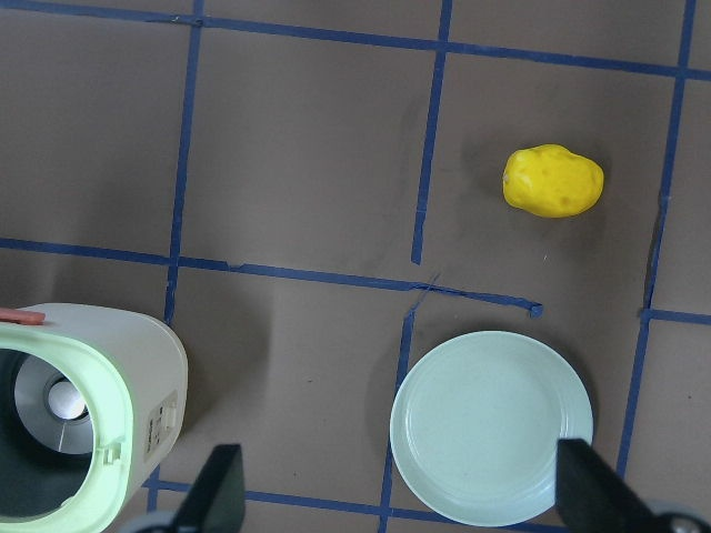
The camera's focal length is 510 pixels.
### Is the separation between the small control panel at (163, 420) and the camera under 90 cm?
Yep.

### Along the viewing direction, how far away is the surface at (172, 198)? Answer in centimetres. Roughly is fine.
52

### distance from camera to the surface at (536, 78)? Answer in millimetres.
504

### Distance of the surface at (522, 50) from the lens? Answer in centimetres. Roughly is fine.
50

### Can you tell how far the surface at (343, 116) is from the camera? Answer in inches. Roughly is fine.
20

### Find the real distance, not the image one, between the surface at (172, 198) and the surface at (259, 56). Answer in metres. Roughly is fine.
0.17

